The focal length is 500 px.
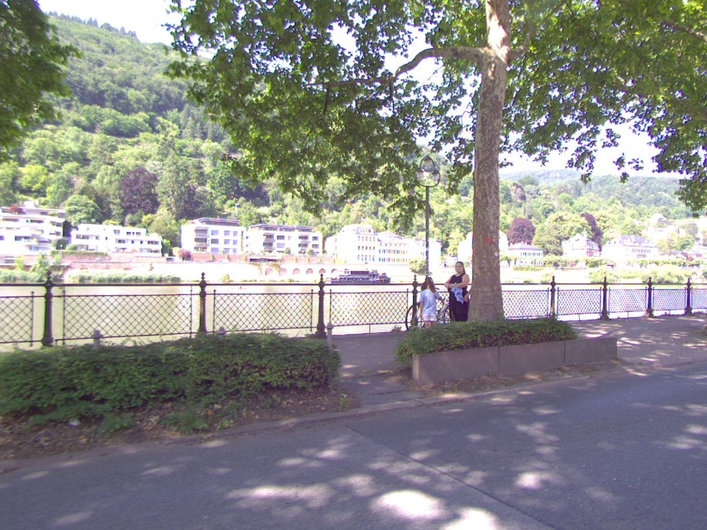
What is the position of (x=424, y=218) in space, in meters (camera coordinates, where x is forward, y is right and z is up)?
(11.39, 1.63, 1.03)

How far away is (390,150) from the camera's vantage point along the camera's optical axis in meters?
13.1

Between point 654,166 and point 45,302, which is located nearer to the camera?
point 45,302

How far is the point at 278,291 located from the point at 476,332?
14.6 feet

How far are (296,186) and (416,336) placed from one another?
30.5 feet

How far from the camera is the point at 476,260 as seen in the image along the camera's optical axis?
8.56 metres

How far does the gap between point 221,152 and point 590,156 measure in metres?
14.1

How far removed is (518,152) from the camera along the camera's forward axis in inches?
698

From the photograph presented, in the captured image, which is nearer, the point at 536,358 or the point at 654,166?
the point at 536,358

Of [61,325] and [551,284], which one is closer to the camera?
[61,325]

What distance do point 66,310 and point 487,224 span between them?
23.7 ft

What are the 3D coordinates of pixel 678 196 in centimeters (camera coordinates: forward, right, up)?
(2384, 1545, 316)

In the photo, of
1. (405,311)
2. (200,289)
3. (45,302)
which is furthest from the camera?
(405,311)

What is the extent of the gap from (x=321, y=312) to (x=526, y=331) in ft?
14.2

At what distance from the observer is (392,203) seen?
13478 mm

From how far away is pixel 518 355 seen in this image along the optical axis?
7772mm

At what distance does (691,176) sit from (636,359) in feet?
61.4

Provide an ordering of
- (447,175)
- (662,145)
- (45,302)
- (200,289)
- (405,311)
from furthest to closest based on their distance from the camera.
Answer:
(662,145), (447,175), (405,311), (200,289), (45,302)

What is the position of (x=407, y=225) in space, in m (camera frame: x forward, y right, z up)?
(13.96, 1.52, 1.09)

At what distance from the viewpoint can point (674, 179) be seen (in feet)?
76.8

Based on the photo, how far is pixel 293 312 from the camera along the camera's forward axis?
10.3 meters

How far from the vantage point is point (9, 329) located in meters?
7.80

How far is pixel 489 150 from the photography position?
27.6ft
